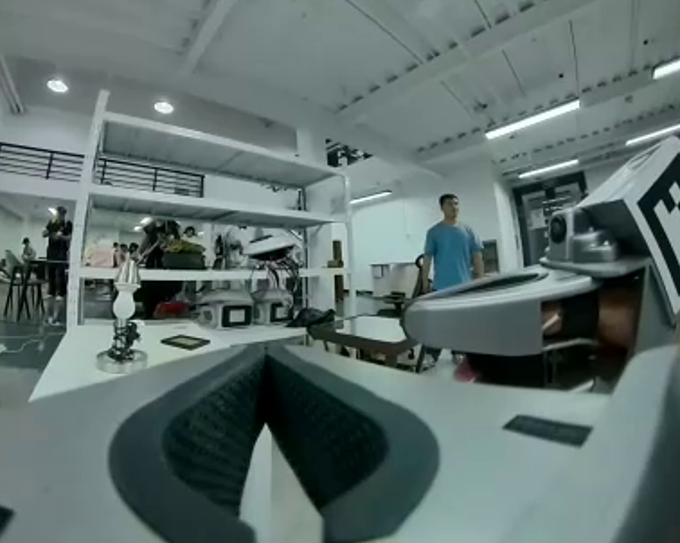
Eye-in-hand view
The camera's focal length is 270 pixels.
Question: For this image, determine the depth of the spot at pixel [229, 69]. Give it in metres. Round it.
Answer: 1.87 m

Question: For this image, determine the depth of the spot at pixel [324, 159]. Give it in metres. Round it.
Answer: 2.78 m

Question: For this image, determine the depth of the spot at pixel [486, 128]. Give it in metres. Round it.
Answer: 3.68 m

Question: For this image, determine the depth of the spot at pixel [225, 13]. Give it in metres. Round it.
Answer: 1.11 m

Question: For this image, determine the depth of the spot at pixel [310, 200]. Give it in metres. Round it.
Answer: 2.63 m

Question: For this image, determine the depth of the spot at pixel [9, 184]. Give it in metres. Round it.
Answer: 2.78 m

